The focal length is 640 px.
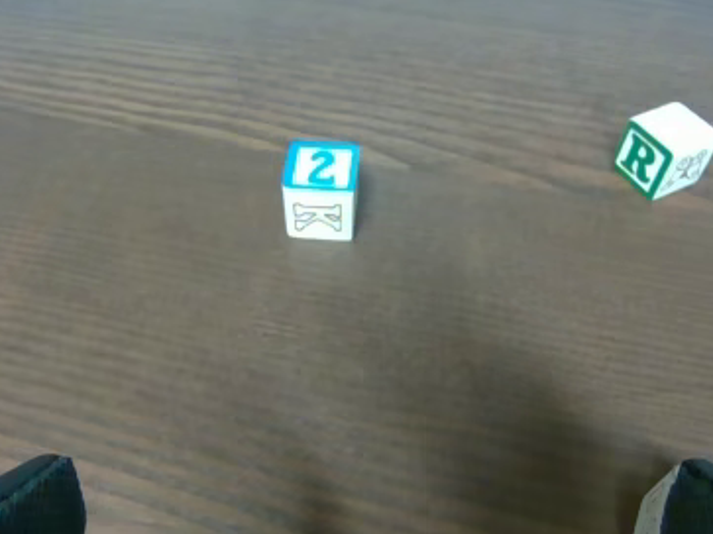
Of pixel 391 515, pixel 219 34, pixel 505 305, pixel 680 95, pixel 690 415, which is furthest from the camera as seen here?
pixel 219 34

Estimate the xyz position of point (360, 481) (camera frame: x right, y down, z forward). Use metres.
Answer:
(0.001, 0.072, 0.213)

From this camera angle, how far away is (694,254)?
279mm

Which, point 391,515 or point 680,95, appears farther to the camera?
point 680,95

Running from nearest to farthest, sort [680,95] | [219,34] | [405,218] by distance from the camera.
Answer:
[405,218]
[680,95]
[219,34]

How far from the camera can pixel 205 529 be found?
0.20 metres

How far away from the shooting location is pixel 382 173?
30.7 centimetres

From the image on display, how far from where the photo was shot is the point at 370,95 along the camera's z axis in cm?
34.5

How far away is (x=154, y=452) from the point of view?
0.22m

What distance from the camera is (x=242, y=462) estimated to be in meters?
0.22

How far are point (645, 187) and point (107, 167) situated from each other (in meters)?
0.26

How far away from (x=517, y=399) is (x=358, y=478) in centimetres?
6.6

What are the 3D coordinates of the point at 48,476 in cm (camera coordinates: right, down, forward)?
(-4.2, 2.9, 8.8)

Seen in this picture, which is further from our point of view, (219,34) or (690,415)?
(219,34)

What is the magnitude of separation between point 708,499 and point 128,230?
251 mm

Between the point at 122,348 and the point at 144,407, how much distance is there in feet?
0.09

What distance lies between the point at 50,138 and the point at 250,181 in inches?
4.21

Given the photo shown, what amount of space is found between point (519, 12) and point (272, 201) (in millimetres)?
222

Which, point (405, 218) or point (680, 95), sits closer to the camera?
point (405, 218)

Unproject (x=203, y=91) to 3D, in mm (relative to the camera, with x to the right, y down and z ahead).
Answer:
(-82, -95, 344)

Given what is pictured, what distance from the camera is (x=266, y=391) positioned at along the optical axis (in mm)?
233

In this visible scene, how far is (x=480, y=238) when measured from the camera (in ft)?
0.93

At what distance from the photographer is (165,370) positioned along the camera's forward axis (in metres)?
0.24
